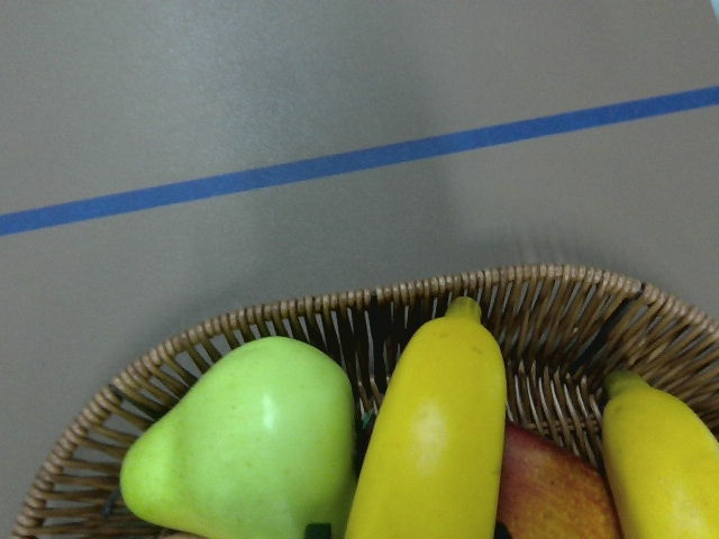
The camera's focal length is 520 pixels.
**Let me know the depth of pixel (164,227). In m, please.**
0.261 m

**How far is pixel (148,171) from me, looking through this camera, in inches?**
10.5 in

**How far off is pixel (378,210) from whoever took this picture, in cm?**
26.7 cm

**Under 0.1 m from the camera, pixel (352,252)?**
no

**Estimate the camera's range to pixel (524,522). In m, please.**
0.174 m

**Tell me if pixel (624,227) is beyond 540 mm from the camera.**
no

